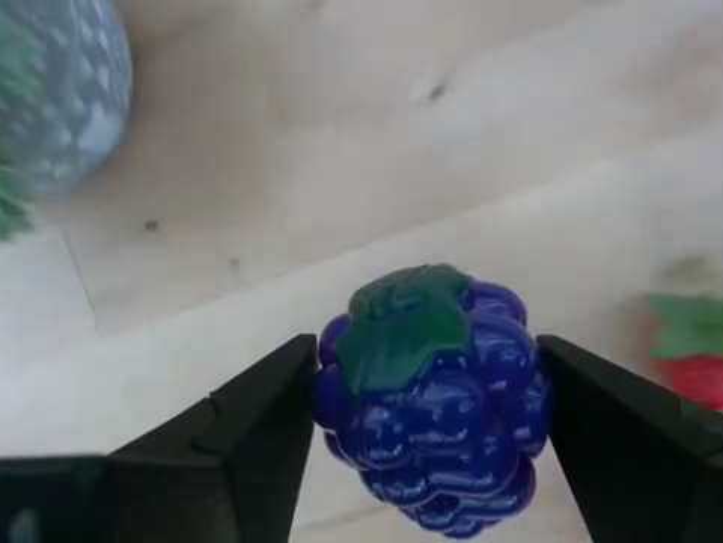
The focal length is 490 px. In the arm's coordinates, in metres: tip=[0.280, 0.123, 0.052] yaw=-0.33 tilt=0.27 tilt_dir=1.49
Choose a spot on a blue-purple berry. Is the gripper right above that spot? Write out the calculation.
Blue-purple berry: pixel (428, 400)
Going straight down, the gripper lands at: (433, 361)
Error right in the picture ≈ -0.002 m
Error up in the picture ≈ 0.002 m
Picture right, in the arm's axes = (cos(yaw), sin(yaw)) = (cos(-0.33), sin(-0.33)) = (0.946, -0.324)
Picture up, in the arm's axes = (-sin(yaw), cos(yaw)) = (0.324, 0.946)
Move = error right × picture right + error up × picture up = -0.002 × (0.946, -0.324) + 0.002 × (0.324, 0.946) = (-0.001, 0.003) m
Target = tip + move = (0.280, 0.123) + (-0.001, 0.003) = (0.279, 0.126) m
Distance to move = √((-0.001)² + 0.003²) = 0.003 m
Lined up (within 0.02 m)? 0.003 < 0.02, so yes
